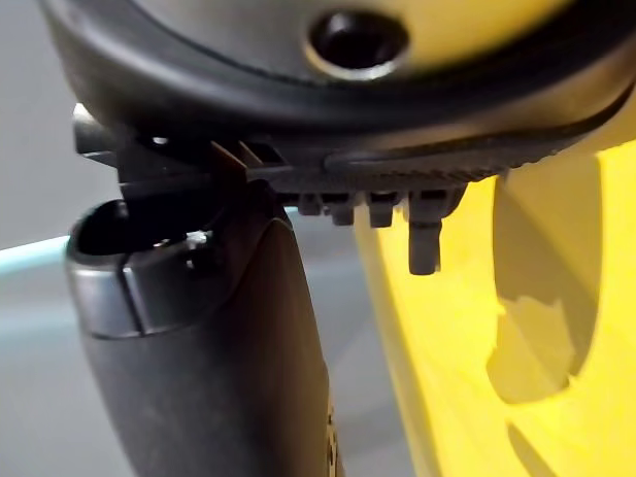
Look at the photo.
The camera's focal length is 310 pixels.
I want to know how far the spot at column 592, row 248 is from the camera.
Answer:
3.9 inches
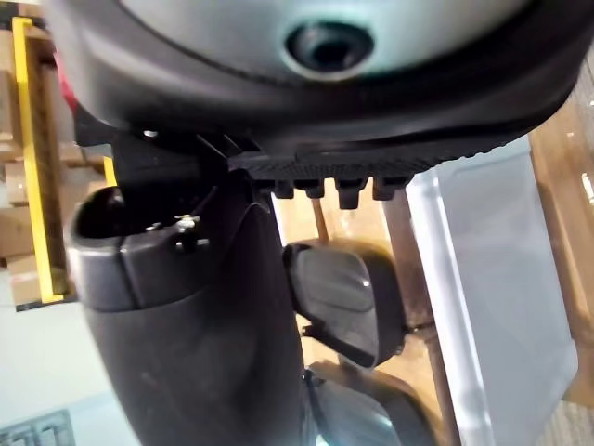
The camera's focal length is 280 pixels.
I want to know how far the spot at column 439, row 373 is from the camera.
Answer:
12.0 inches
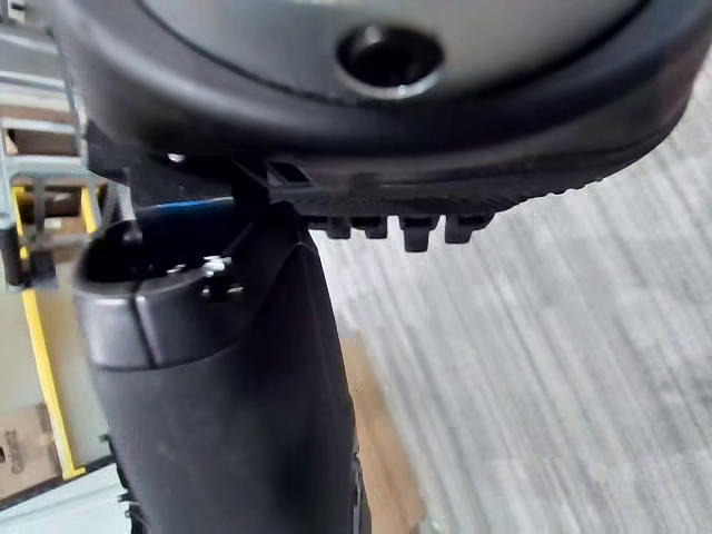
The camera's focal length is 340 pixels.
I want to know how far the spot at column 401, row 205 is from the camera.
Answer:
3.0 inches
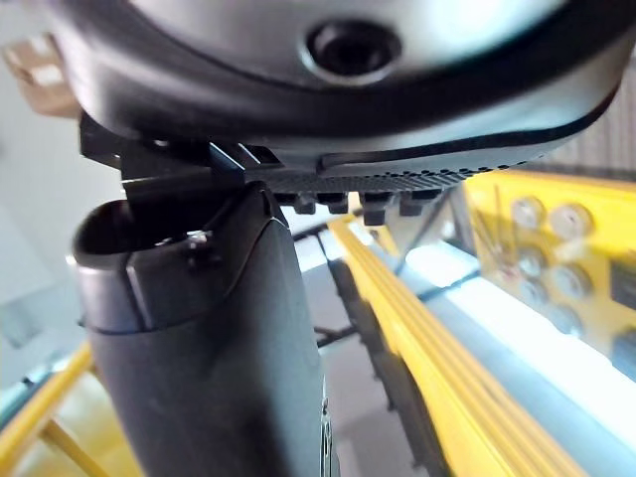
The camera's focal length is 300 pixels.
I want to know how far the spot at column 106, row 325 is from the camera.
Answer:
1.9 inches
